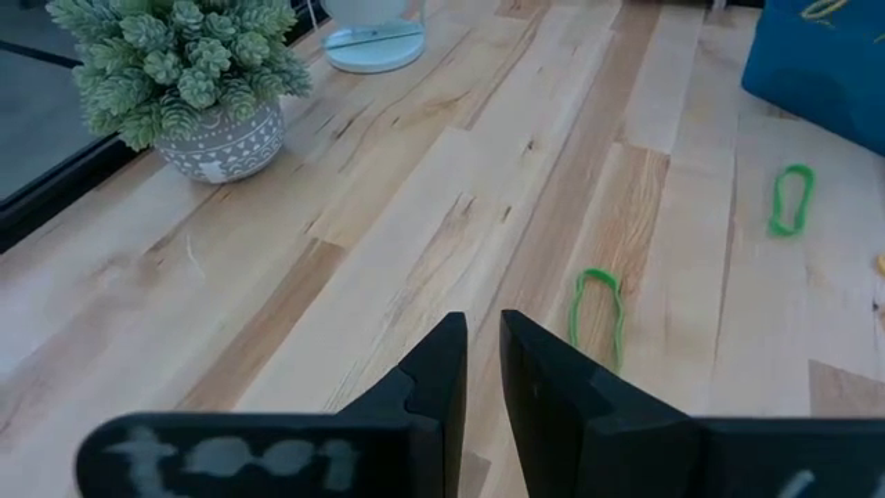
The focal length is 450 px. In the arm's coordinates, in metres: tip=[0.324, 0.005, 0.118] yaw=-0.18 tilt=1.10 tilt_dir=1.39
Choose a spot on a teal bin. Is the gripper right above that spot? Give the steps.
Teal bin: at (816, 62)
Where the gripper would land: (470, 485)
Offset right in the picture ≈ 0.267 m
Offset up in the picture ≈ 0.268 m
Picture right, in the arm's axes = (cos(yaw), sin(yaw)) = (cos(-0.18), sin(-0.18)) = (0.984, -0.179)
Picture up, in the arm's axes = (-sin(yaw), cos(yaw)) = (0.179, 0.984)
Move = offset right × picture right + offset up × picture up = 0.267 × (0.984, -0.179) + 0.268 × (0.179, 0.984) = (0.311, 0.216) m
Target = tip + move = (0.324, 0.005) + (0.311, 0.216) = (0.635, 0.221) m
Length of the move = √(0.311² + 0.216²) = 0.379 m
Lined up (within 0.02 m)? 0.379 ≥ 0.02, so no
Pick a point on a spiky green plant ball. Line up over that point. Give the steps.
Spiky green plant ball: at (183, 56)
Where the gripper would land: (470, 485)
Offset right in the picture ≈ -0.167 m
Offset up in the picture ≈ 0.209 m
Picture right, in the arm's axes = (cos(yaw), sin(yaw)) = (cos(-0.18), sin(-0.18)) = (0.984, -0.179)
Picture up, in the arm's axes = (-sin(yaw), cos(yaw)) = (0.179, 0.984)
Move = offset right × picture right + offset up × picture up = -0.167 × (0.984, -0.179) + 0.209 × (0.179, 0.984) = (-0.127, 0.236) m
Target = tip + move = (0.324, 0.005) + (-0.127, 0.236) = (0.197, 0.241) m
Length of the move = √((-0.127)² + 0.236²) = 0.268 m
Lined up before moving (within 0.02 m)? 0.268 ≥ 0.02, so no
